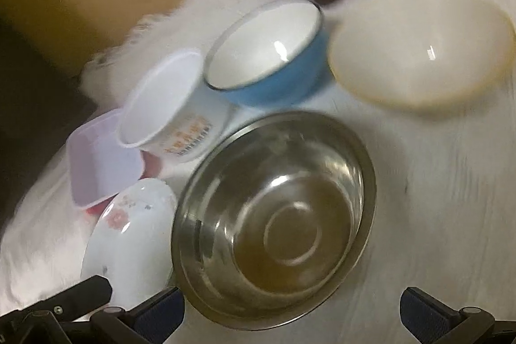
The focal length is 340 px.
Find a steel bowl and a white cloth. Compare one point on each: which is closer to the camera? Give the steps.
Steel bowl: at (273, 222), depth: about 28.9 cm
White cloth: at (510, 208), depth: about 19.1 cm
Depths: 19.1 < 28.9
Closer: white cloth
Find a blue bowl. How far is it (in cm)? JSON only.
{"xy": [275, 36], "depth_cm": 35.4}
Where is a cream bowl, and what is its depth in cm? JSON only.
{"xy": [426, 48], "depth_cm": 27.3}
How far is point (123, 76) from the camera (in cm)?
48.0
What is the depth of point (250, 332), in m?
0.26
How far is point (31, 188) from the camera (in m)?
0.54
